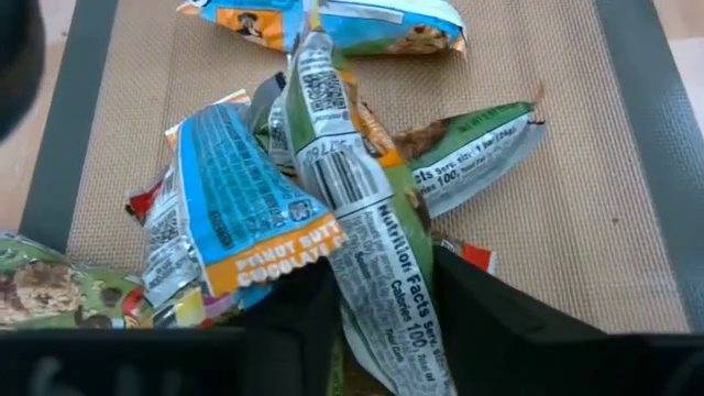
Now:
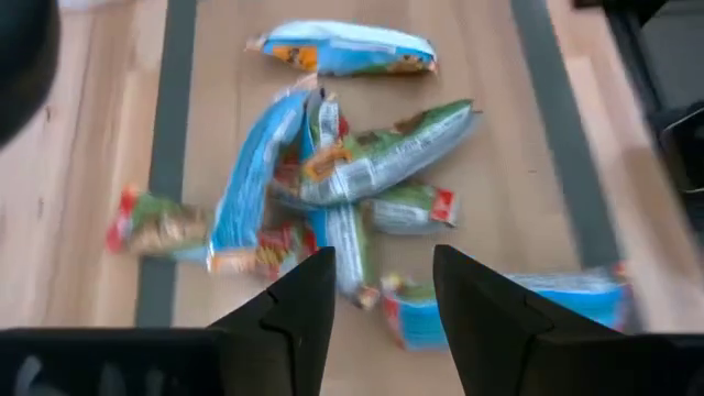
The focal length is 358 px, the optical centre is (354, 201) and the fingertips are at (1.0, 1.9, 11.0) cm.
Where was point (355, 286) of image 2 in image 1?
out of view
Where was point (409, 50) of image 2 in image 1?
[424, 17]
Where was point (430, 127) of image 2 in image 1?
[458, 148]
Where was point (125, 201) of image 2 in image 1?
out of view
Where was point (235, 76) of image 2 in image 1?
[170, 54]
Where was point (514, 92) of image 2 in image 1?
[587, 90]
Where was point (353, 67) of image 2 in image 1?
[337, 44]
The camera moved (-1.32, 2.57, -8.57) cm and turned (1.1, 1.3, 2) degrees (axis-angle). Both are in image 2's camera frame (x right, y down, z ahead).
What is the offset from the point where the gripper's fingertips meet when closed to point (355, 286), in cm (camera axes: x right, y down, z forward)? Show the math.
Same point in image 1: out of view, so can't triangulate
Depth by eye ≈ 18.3 cm
Right of the camera = (x − centre x) × depth / focal length = (355 − 354) × 18.3 / 358 = 0.1 cm
Down from the camera = (y − centre y) × depth / focal length = (286 − 201) × 18.3 / 358 = 4.3 cm
From the fingertips = (right, down, depth) − fingertips = (0.1, 4.3, 18.3) − (1.0, 1.9, 11.0) = (-0.9, 2.4, 7.3) cm
Between the fingers? no
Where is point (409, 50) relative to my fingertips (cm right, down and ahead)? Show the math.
Same point in image 1: (424, 17)
Lens distortion: small
Corrected for the turn = (424, 17) rotated by (-1.1, -1.3, -2) degrees = (409, 24)
Shift in y = 24 − 50 = -26 px
Pixels from centre = 24 − 201 = -177 px
Depth = (focal length × move down − pixels from centre × move ahead) / shift = (358 × 2.57 − (-177) × (-8.57)) / (-26) = (920.06 − 1516.89) / (-26) = -596.83 / (-26) = 23.0 cm
Right of the camera = (x − centre x) × depth / focal length = (409 − 354) × 23.0 / 358 = 3.5 cm
Down from the camera = (y − centre y) × depth / focal length = (50 − 201) × 23.0 / 358 = -9.7 cm
From the fingertips = (right, down, depth) − fingertips = (3.5, -9.7, 23.0) − (1.0, 1.9, 11.0) = (2.5, -11.6, 12.0) cm
Between the fingers? no
